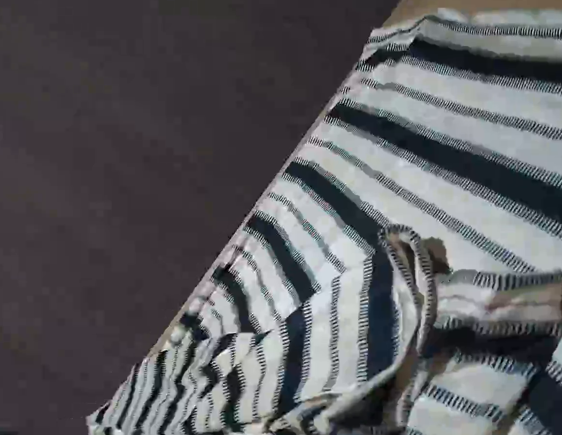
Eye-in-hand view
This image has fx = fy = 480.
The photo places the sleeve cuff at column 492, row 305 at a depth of 16 cm.
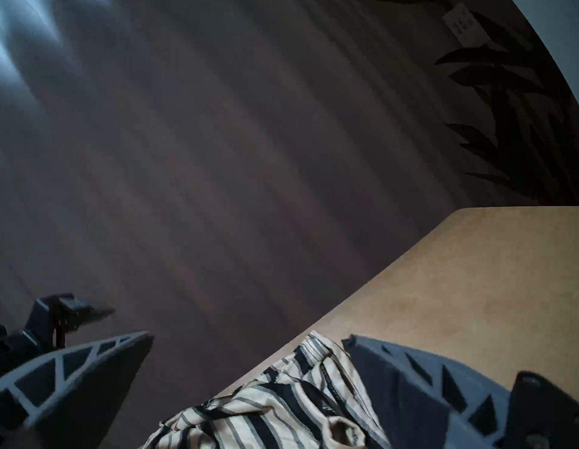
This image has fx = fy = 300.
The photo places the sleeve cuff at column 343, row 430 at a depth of 23 cm.
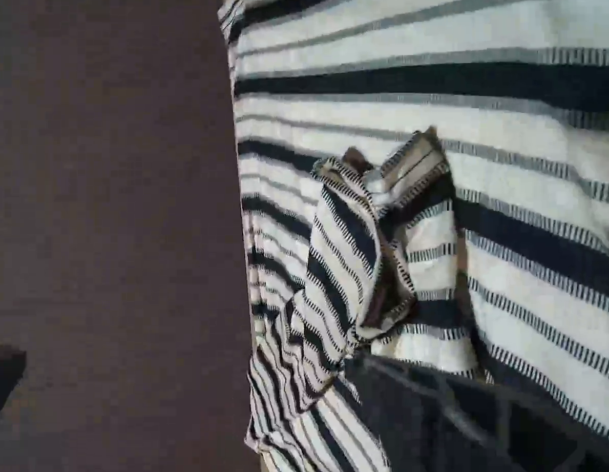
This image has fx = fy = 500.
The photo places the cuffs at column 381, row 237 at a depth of 26 cm.
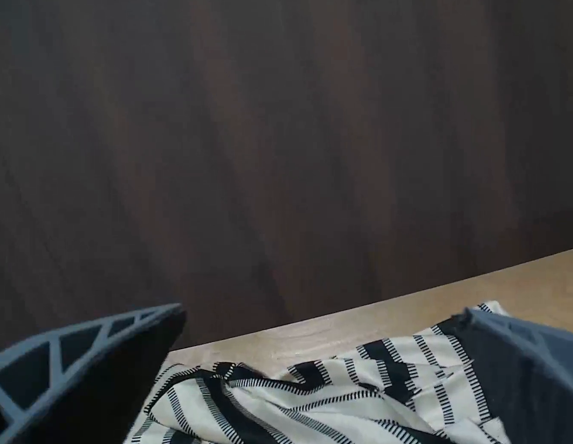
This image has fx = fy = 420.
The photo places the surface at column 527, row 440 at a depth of 8 cm.
